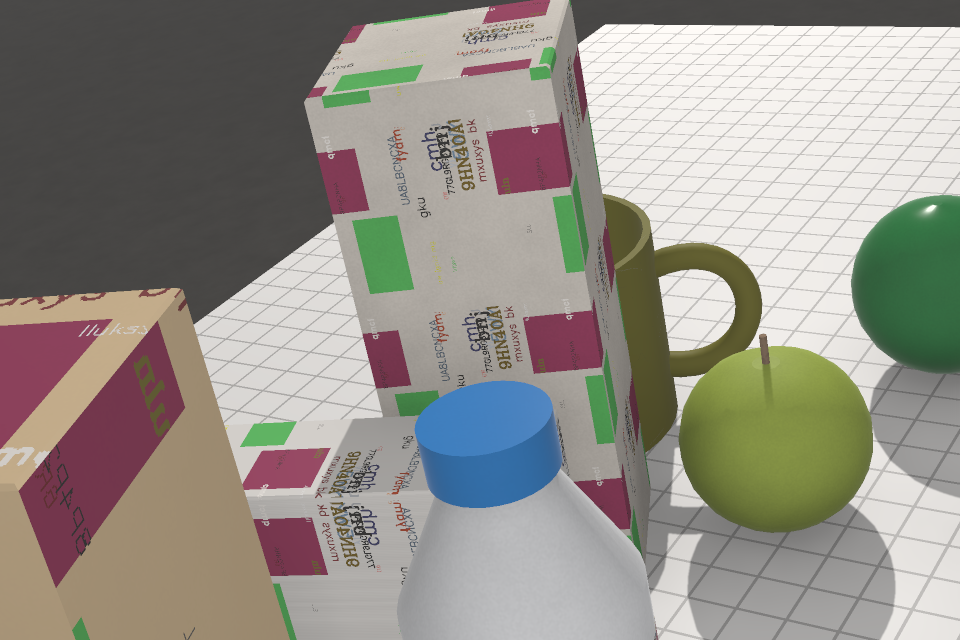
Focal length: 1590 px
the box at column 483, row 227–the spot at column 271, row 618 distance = 17.7 cm.
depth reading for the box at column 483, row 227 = 45.6 cm.
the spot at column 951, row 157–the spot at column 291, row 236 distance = 209.9 cm.
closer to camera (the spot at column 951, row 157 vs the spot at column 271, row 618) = The spot at column 271, row 618.
